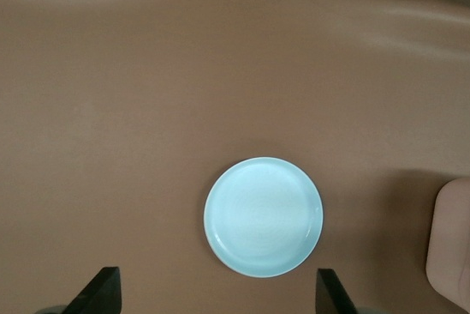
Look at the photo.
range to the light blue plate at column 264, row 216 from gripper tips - 369 millimetres
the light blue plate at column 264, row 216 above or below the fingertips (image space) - above
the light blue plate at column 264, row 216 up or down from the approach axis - down
